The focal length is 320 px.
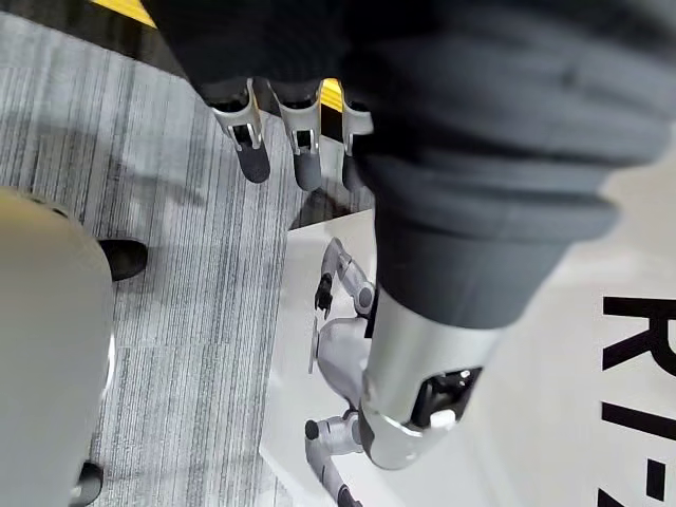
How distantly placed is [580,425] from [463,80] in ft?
0.911

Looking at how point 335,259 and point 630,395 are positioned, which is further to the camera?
point 335,259

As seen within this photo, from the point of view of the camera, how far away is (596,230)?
0.060 meters

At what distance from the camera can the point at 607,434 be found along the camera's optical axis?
217 mm

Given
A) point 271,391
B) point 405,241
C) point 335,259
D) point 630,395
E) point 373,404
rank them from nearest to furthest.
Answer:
point 405,241, point 373,404, point 630,395, point 335,259, point 271,391

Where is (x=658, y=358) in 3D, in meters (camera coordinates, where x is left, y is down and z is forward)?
(-0.198, 0.062, 0.202)

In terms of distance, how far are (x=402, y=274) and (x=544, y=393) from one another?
0.252 m

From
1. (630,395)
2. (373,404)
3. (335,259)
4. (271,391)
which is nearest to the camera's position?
(373,404)

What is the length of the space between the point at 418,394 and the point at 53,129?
2.222 ft

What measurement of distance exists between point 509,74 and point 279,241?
65.6cm

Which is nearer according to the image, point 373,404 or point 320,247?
point 373,404

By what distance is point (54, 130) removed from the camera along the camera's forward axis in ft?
1.625

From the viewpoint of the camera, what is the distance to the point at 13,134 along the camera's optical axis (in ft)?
1.538

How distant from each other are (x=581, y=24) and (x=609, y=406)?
26.5 cm

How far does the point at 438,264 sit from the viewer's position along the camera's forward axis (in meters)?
0.064

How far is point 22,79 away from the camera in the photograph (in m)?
0.477

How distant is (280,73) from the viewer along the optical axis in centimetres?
6.9

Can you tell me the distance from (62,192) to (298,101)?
558 millimetres

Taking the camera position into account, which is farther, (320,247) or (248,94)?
(320,247)

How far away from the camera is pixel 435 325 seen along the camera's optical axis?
71mm

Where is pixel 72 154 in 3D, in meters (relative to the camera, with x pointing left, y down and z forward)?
(0.441, -0.171, 0.506)

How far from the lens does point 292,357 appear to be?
606 mm

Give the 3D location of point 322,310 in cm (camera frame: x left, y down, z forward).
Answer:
(4.3, 7.9, 52.8)
